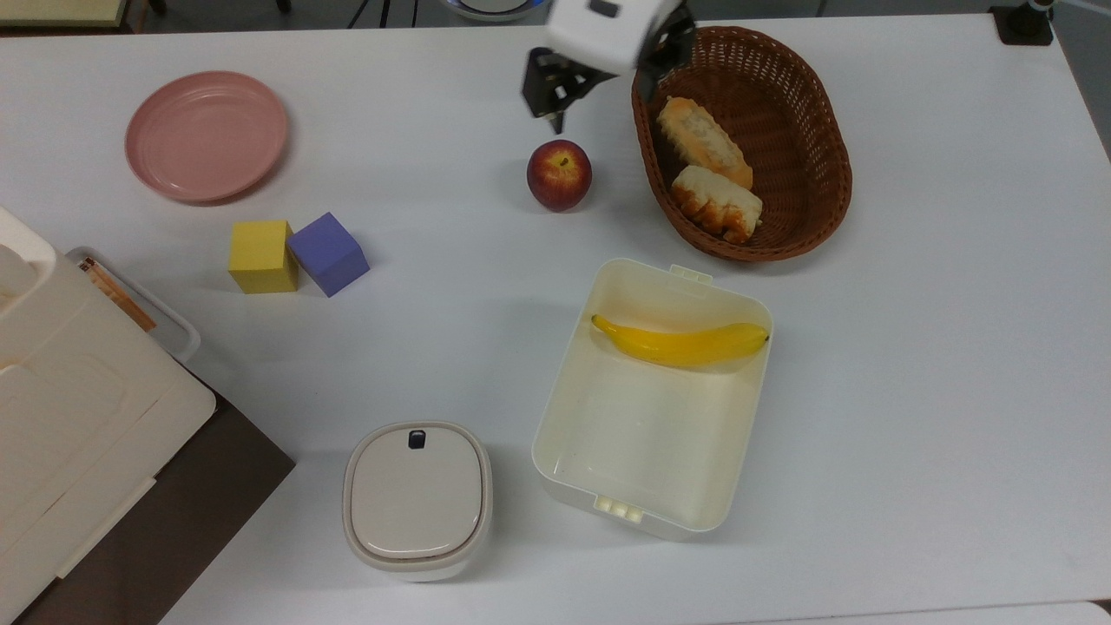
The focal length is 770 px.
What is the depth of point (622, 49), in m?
0.512
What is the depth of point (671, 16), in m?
0.638
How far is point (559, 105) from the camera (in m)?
0.665
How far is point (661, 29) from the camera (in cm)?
58.6
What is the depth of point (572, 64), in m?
0.622
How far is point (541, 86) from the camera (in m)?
0.627
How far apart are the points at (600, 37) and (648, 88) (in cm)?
20.8
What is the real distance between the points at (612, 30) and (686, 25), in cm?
14.9
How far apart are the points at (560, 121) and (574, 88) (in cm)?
4.8
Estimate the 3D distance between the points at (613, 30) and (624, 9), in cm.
1.6
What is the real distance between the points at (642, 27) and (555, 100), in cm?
16.2
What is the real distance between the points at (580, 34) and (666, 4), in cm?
6.6
